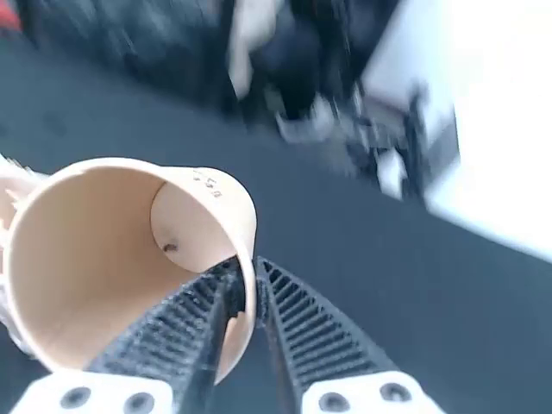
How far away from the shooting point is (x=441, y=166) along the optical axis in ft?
4.454

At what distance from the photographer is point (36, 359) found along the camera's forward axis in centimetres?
34.7

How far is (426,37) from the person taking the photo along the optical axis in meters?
1.720

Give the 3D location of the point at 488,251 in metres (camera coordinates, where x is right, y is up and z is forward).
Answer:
(0.308, -0.070, 0.558)

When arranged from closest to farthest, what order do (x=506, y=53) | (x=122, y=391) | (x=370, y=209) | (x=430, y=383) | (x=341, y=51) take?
(x=122, y=391)
(x=430, y=383)
(x=370, y=209)
(x=506, y=53)
(x=341, y=51)

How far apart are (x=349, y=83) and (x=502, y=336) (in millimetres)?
1650

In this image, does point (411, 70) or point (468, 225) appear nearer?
point (468, 225)

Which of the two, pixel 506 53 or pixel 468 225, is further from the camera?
pixel 506 53

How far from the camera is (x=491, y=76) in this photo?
132.9cm

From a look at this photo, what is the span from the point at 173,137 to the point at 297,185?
0.182 m

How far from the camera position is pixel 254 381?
1.238 ft

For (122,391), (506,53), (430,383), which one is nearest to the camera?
(122,391)

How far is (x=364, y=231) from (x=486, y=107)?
1.011m

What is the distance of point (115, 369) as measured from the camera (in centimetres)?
8.5

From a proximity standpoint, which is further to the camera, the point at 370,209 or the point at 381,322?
the point at 370,209

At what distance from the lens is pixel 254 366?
0.385 meters

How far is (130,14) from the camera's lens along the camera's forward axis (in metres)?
0.811

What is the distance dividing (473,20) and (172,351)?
1879 mm

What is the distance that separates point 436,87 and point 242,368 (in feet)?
5.767

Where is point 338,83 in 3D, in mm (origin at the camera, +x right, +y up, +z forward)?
(334, 590, 1946)

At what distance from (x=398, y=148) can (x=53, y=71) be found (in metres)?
1.322

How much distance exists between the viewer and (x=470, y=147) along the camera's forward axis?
4.154 feet

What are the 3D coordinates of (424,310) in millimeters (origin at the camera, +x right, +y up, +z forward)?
(187, -132, 479)
